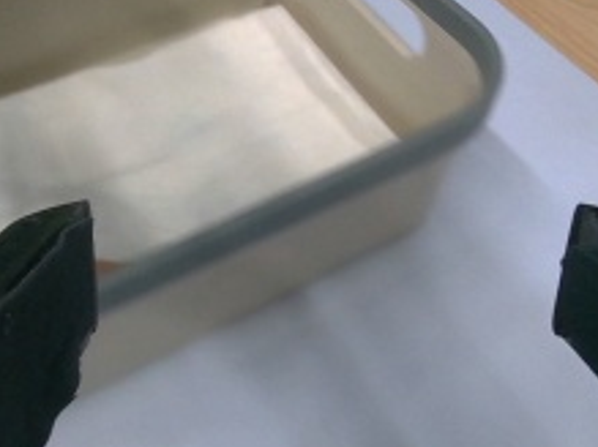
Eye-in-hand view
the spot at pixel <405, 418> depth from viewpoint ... 233 millimetres
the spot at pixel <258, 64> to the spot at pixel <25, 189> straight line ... 134 millimetres
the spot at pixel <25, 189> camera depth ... 265 millimetres
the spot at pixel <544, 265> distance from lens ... 269 millimetres
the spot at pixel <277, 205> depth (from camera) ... 180 millimetres
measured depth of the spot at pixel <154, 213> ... 257 millimetres
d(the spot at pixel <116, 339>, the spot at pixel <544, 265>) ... 185 millimetres
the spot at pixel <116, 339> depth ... 202 millimetres
